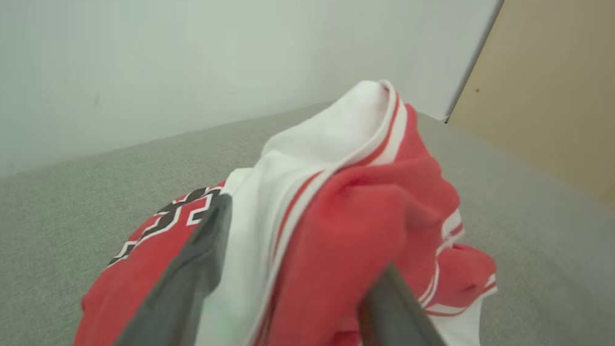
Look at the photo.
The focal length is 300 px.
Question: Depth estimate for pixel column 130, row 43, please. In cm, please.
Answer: About 39.2cm

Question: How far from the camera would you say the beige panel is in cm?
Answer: About 79.5cm

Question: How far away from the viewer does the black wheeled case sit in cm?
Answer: No black wheeled case in this image

